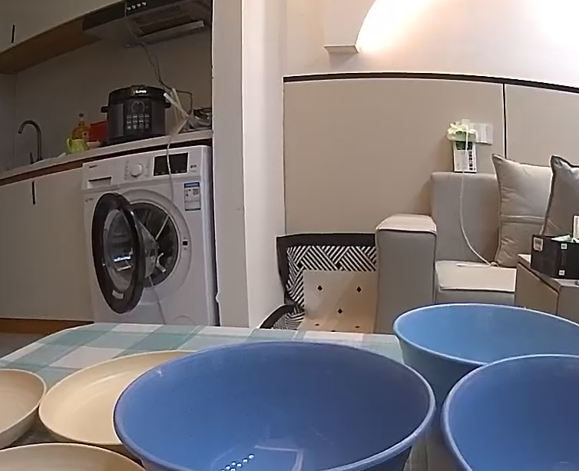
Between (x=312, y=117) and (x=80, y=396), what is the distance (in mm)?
1992

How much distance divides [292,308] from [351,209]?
55.8 centimetres

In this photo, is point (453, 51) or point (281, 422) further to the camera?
point (453, 51)

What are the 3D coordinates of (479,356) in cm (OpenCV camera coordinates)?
(16.6, 10.0, 37.7)

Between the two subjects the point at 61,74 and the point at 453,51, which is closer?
the point at 453,51

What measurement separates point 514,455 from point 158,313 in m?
1.81

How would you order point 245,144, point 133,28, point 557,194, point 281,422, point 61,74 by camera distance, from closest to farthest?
point 281,422
point 557,194
point 245,144
point 133,28
point 61,74

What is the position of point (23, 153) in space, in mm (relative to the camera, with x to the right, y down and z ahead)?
(-1739, -647, 2752)

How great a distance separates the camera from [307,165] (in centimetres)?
226.3

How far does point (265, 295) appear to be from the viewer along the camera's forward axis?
2027 millimetres

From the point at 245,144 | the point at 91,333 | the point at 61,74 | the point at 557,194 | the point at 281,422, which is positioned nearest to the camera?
the point at 281,422

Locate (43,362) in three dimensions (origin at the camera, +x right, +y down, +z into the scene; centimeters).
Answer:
(-31.8, 14.5, 52.9)

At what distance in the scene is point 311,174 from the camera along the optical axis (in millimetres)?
2263

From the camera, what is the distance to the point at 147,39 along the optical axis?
2.44 meters

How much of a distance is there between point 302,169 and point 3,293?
1.77m

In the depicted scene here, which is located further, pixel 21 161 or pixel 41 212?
pixel 21 161

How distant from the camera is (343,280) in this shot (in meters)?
2.25

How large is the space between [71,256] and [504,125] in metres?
2.12

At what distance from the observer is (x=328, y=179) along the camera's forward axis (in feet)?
7.34

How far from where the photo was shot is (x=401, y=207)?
2144mm

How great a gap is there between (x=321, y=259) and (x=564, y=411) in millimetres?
2033

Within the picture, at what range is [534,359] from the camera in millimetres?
235

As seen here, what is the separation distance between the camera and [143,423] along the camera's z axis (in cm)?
23.7
